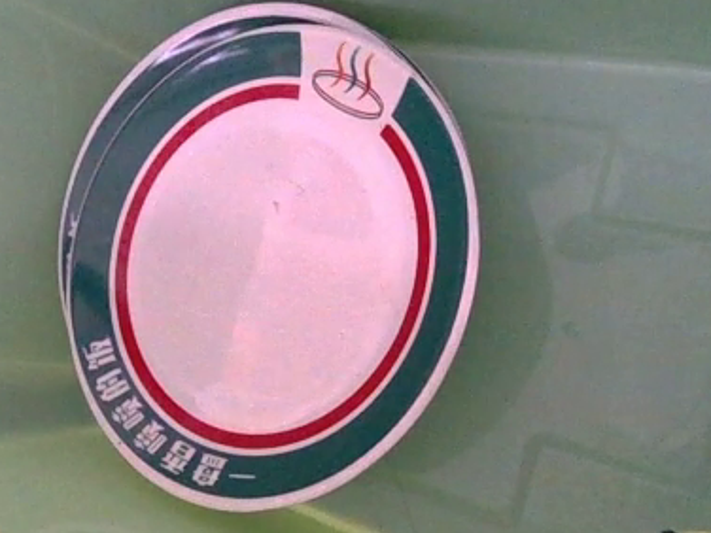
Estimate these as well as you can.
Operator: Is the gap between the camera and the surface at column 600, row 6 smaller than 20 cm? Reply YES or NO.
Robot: NO
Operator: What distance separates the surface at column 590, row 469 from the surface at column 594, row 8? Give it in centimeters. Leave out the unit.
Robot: 15.6
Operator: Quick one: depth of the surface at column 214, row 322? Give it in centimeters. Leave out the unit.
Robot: 29.1
